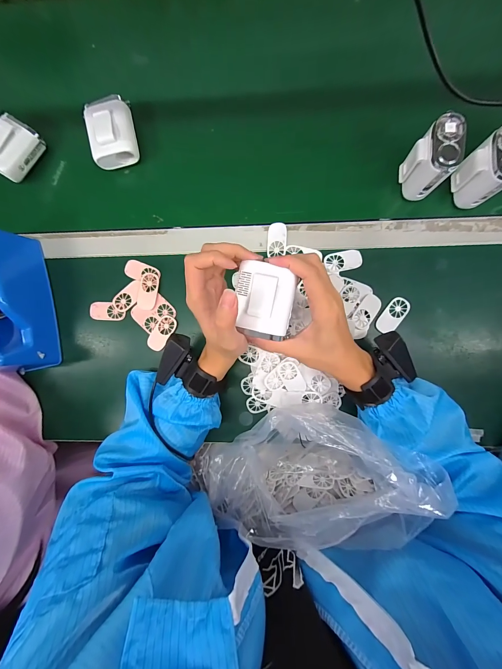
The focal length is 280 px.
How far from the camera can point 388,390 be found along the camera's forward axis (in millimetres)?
333

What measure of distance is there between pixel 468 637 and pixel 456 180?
502 millimetres

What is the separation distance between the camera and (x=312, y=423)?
11.10 inches

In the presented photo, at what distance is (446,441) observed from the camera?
0.333m

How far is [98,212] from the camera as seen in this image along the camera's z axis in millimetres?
464

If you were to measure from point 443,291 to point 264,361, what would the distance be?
285mm

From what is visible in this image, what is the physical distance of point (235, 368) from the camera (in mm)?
422

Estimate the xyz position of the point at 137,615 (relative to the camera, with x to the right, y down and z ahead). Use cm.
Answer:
(-7.8, 19.3, 19.1)

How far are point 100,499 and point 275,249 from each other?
0.399 meters

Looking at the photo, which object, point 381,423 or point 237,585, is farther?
point 381,423

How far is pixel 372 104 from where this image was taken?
0.403m

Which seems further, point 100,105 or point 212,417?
point 100,105

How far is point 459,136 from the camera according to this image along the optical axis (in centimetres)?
34.1

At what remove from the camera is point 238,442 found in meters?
0.370

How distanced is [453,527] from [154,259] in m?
0.512

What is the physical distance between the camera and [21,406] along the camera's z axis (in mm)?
425

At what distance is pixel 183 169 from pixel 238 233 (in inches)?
5.87

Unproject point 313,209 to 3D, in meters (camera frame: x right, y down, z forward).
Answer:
(0.110, -0.218, 0.483)

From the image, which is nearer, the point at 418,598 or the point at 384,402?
the point at 418,598

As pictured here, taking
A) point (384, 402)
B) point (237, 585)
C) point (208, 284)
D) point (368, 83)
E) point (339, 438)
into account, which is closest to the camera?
point (237, 585)

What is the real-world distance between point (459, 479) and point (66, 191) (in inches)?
28.31

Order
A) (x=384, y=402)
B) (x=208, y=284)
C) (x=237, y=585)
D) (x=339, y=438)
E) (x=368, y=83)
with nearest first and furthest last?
1. (x=237, y=585)
2. (x=339, y=438)
3. (x=208, y=284)
4. (x=384, y=402)
5. (x=368, y=83)

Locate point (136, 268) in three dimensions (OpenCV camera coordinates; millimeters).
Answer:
(-182, -104, 440)
